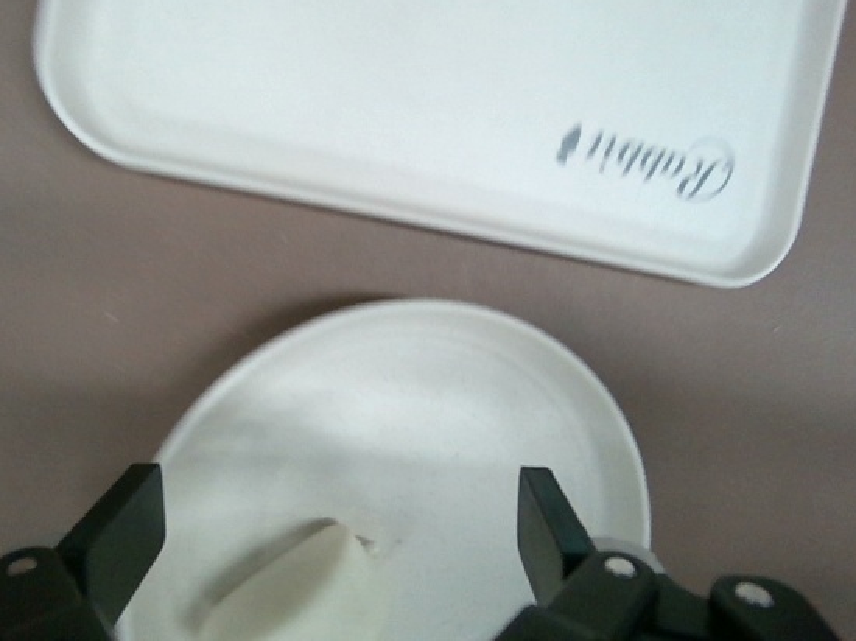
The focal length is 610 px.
(1) Tell me the horizontal and vertical moves to align the end effector with the plate at x=405, y=408. [inches]
Solution: right by 0.8 in; up by 0.0 in
(2) I'm the arm. In my wrist camera, how far is the bun at x=304, y=595 above or below where I'm pointing (inches)?
Solution: down by 2.5 in
(3) Would a move to the left bring the gripper in line with the bun at x=304, y=595? Write 1 for yes and 0 for no.
Solution: 1
(4) How far does the TCP still need to travel forward to reach the level of the bun at x=304, y=595 (inches)?
Solution: 2.1 in
(5) From the tips of the fingers, how far forward along the approach axis is the plate at x=405, y=408 (inches)?
Solution: 3.2 in
